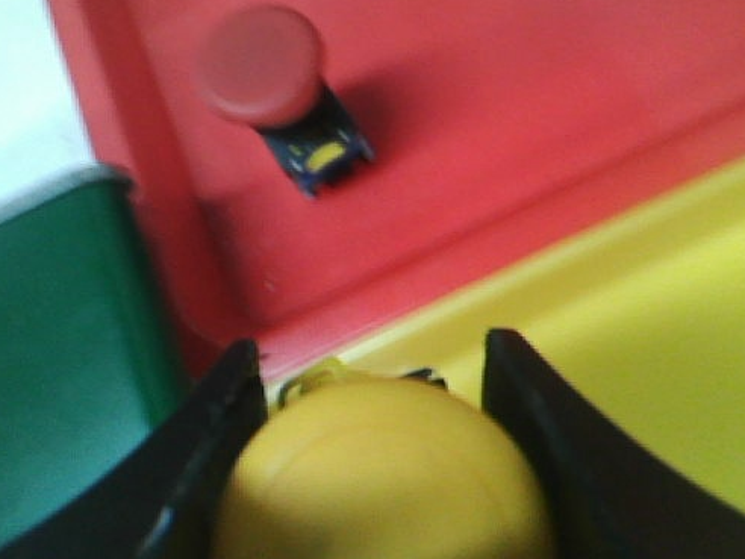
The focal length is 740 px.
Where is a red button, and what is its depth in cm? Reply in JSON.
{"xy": [261, 56], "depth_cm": 21.5}
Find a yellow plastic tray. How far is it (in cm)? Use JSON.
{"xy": [698, 314], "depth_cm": 24.2}
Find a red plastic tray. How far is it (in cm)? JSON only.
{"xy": [564, 26], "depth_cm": 28.0}
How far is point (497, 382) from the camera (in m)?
0.101
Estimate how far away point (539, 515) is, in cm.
8.1
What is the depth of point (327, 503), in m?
0.081
